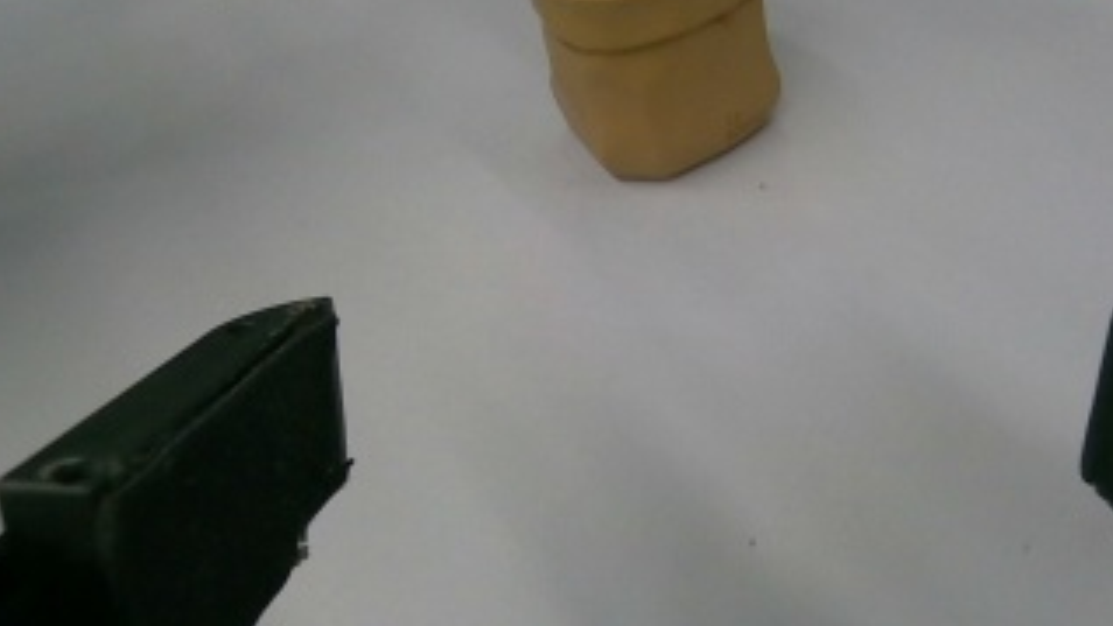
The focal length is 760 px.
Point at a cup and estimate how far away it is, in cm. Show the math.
Pixel: (649, 33)
Edges: (547, 54), (761, 18)
Apparent size = sqrt((761 - 547)^2 + (54 - 18)^2) = 217 px
Real size ≈ 7.2 cm
Distance from the camera = focal length * real size / apparent size = 760 * 7.2 / 217 = 25.2 cm
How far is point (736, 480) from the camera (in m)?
0.20
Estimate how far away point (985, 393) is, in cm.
20.9
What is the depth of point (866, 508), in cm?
19.4
